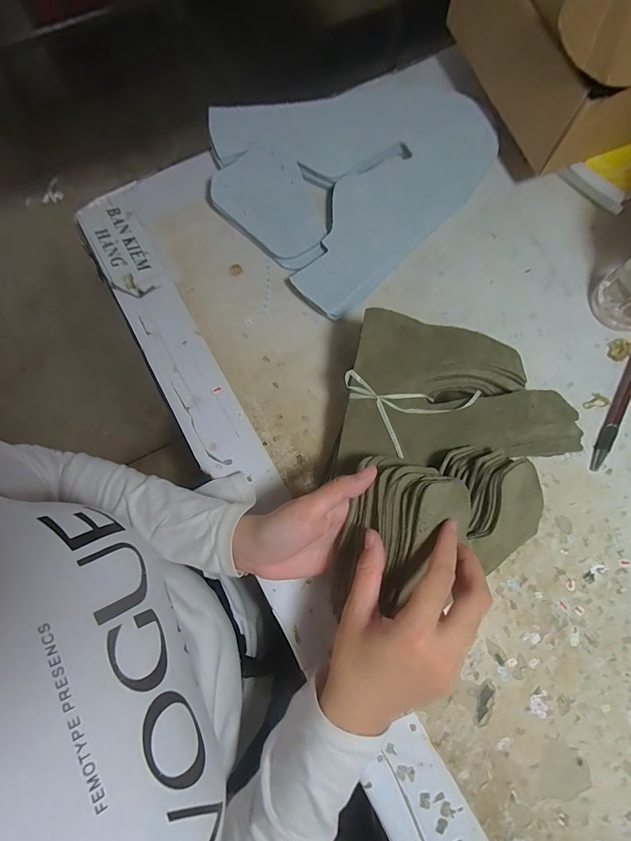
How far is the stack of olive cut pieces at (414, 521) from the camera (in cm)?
28.7
